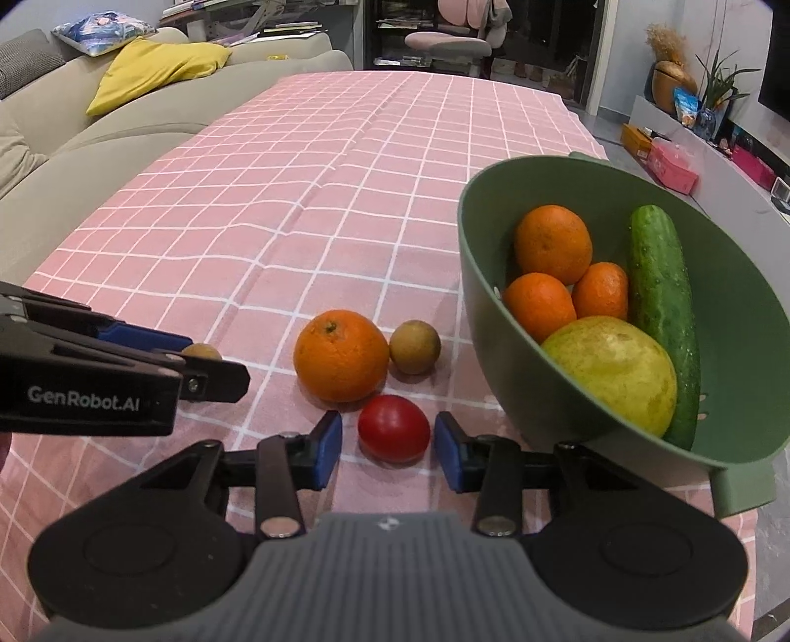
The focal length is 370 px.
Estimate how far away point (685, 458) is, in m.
0.072
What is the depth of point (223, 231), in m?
0.270
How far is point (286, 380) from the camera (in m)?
0.184
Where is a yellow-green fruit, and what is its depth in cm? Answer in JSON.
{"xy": [610, 357], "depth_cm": 11.5}
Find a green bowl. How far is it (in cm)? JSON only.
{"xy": [563, 406], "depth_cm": 9.9}
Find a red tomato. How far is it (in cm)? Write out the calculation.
Pixel: (393, 428)
Endpoints: (359, 415), (428, 443)
Size in the image = sqrt((428 - 359)^2 + (443 - 415)^2) = 74 px
Actual size: about 3.1 cm
Distance = focal length * actual size / size in the image = 370 * 3.1 / 74 = 15.5 cm
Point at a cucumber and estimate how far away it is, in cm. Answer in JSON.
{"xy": [659, 288], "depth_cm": 15.2}
